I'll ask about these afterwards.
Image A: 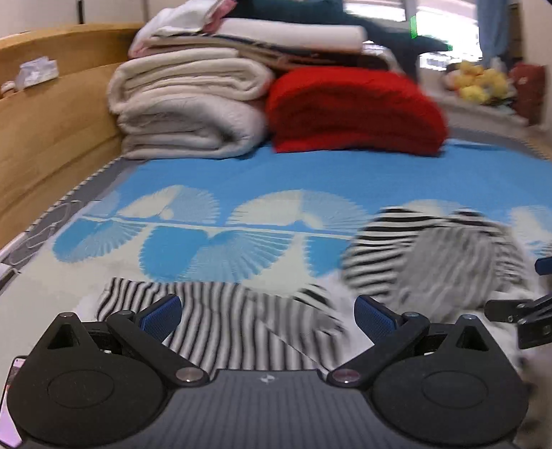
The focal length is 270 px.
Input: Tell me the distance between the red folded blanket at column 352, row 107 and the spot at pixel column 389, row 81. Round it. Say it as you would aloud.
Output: fifteen centimetres
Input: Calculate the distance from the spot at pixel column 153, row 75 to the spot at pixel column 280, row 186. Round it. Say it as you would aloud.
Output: sixty-three centimetres
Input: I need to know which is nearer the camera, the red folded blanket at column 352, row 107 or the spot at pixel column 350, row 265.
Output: the spot at pixel column 350, row 265
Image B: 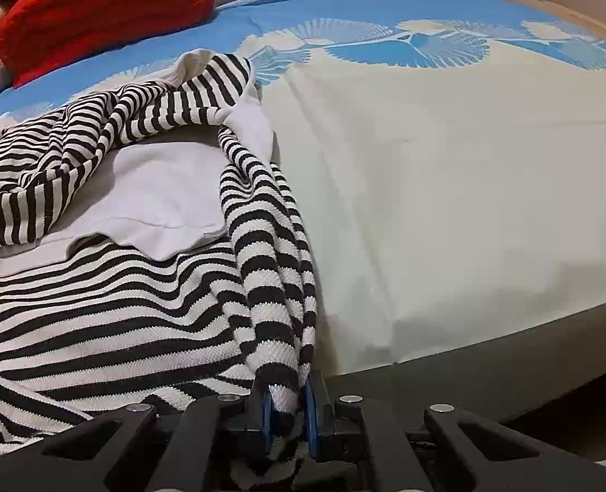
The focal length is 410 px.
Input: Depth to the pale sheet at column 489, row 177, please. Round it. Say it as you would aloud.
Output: thirty centimetres
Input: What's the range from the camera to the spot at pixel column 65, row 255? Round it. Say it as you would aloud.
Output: twenty-six centimetres
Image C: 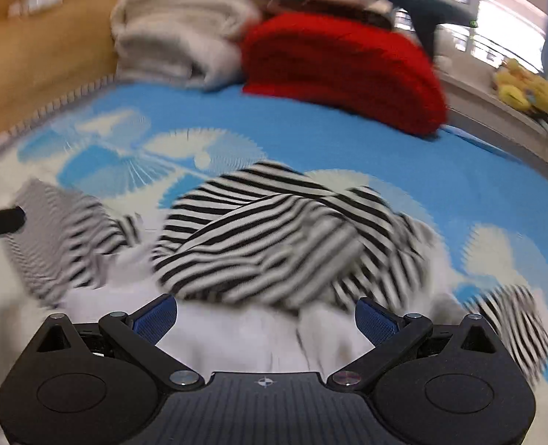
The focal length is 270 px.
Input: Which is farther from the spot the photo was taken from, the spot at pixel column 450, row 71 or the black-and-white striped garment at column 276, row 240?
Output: the spot at pixel column 450, row 71
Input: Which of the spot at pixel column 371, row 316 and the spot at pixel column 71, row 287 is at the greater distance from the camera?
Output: the spot at pixel column 71, row 287
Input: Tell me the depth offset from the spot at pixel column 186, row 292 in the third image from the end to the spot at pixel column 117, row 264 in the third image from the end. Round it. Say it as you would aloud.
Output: eight centimetres
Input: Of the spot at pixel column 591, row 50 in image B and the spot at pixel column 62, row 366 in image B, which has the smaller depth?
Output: the spot at pixel column 62, row 366 in image B
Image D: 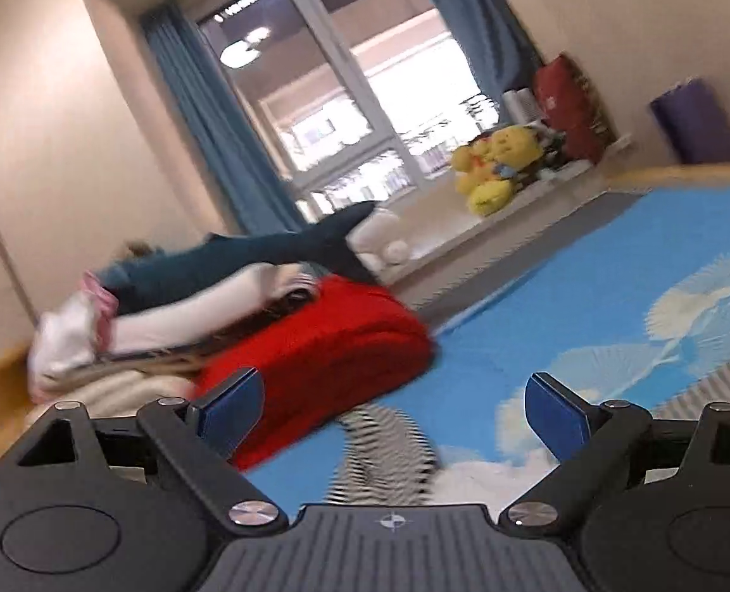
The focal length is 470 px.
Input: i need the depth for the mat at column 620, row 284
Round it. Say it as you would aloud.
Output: eighty-five centimetres
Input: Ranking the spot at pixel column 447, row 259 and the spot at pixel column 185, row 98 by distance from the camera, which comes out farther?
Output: the spot at pixel column 185, row 98
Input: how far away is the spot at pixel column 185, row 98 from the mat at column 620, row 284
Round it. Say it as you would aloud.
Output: two hundred three centimetres
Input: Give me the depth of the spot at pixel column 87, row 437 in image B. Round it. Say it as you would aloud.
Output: seven centimetres
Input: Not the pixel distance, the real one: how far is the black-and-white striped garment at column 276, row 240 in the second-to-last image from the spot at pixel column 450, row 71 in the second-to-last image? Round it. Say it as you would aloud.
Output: one hundred fifteen centimetres
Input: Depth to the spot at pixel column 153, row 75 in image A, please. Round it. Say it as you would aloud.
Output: seventy-five centimetres
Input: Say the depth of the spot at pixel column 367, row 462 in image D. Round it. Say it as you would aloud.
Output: seventy-seven centimetres
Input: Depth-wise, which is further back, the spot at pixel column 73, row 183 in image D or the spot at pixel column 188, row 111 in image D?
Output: the spot at pixel column 188, row 111 in image D
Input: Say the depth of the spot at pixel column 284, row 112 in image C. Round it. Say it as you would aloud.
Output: sixty-four centimetres
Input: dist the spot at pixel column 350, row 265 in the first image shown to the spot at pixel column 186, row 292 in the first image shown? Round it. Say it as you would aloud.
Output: twenty-two centimetres
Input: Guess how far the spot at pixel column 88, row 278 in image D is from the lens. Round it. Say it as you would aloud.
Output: one hundred twenty-three centimetres
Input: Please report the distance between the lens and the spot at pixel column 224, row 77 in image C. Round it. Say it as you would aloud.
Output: seventy-two centimetres
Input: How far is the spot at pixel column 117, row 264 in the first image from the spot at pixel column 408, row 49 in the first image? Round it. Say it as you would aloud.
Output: one hundred six centimetres
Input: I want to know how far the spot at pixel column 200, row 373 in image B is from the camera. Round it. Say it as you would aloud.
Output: eighteen centimetres
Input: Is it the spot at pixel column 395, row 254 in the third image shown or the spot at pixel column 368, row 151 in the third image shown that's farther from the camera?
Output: the spot at pixel column 368, row 151 in the third image shown
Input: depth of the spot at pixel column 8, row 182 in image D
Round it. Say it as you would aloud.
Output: one hundred forty-nine centimetres
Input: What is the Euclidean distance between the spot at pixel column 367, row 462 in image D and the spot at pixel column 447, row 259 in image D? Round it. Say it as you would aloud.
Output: eighty-nine centimetres
